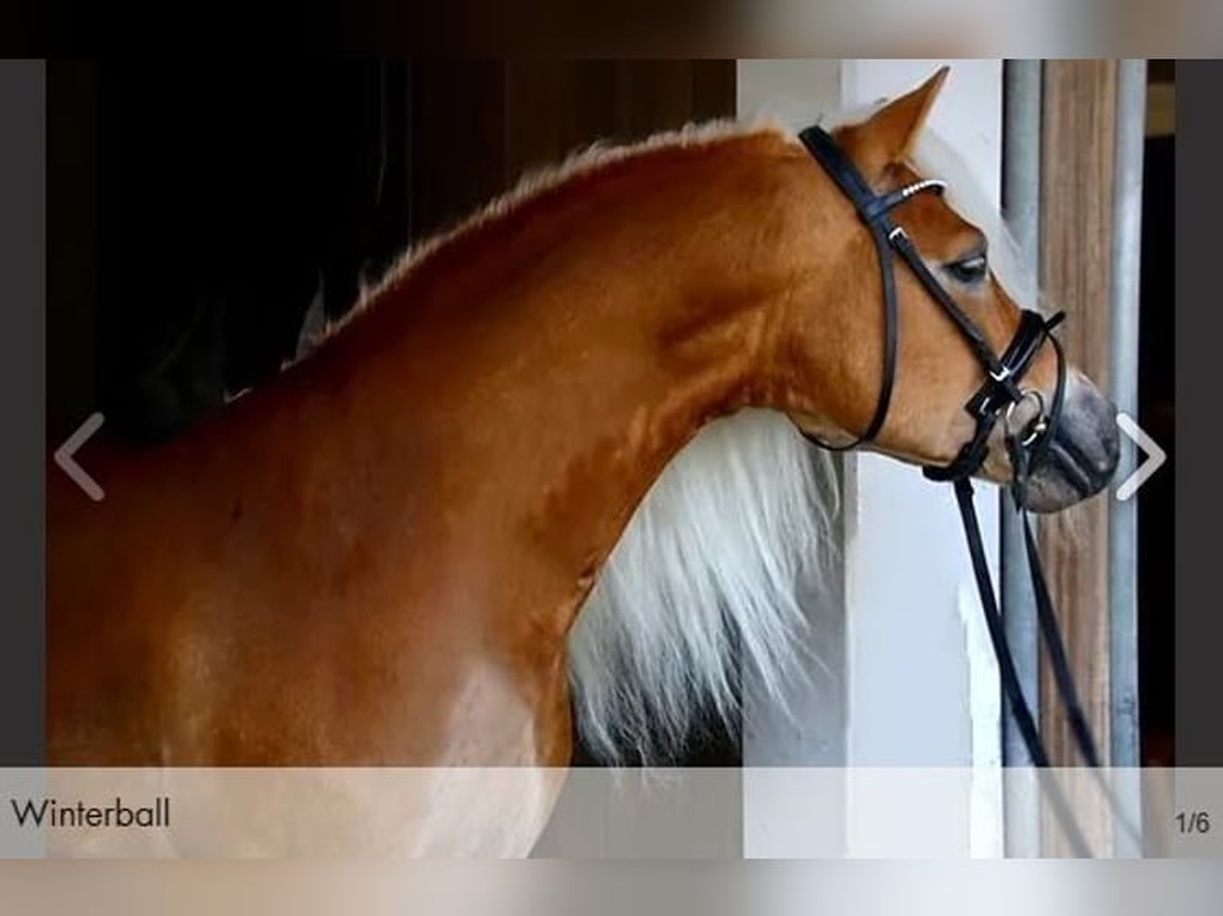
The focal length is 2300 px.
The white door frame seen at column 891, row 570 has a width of 0.20 metres.
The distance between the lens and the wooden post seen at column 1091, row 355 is 3.13 metres.
